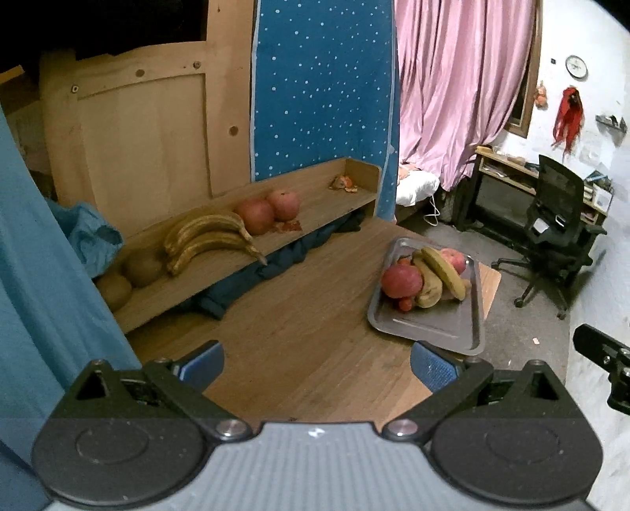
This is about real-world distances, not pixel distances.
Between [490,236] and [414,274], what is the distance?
2294 millimetres

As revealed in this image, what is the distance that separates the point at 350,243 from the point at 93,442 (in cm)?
62.2

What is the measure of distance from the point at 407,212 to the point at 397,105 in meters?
1.313

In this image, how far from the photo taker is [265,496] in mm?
39

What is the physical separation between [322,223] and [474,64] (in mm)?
2224

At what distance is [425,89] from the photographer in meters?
2.116

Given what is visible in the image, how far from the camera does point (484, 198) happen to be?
2274 millimetres

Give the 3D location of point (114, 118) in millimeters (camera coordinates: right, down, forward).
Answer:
(-283, -216, 292)

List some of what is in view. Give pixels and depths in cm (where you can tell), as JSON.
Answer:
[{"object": "low shelf", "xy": [221, 271], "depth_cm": 43.7}, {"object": "metal tray", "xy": [433, 335]}]

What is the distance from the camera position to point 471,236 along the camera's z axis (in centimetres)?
223.1

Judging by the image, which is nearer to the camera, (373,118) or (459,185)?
(373,118)

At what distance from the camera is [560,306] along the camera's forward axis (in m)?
1.554

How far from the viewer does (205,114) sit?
15.86 inches

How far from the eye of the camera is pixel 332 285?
1.731 feet

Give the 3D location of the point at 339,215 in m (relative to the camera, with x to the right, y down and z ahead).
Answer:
(0.047, -0.121, 0.617)

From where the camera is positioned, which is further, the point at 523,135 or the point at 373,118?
the point at 523,135

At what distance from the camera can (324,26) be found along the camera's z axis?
432 millimetres
